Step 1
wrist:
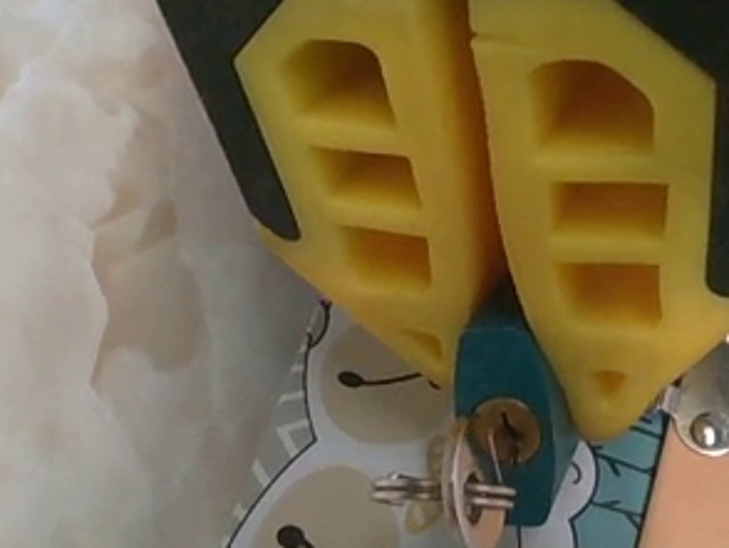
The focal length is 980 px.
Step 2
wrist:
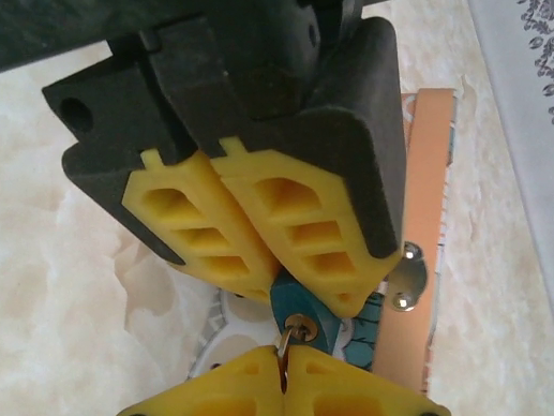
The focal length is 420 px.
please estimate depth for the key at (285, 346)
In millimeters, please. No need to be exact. 89
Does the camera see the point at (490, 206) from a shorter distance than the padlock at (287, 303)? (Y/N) N
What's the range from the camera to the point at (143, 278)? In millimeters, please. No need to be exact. 209
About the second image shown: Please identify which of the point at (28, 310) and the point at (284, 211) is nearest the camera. point at (284, 211)
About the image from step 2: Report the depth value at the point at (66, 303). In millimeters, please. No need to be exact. 187
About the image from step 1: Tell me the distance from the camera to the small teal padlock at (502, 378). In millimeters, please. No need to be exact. 107
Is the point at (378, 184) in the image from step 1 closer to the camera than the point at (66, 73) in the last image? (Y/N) Y
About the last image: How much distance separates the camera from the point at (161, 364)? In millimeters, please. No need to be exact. 204
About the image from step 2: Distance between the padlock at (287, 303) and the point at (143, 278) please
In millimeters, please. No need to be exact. 131
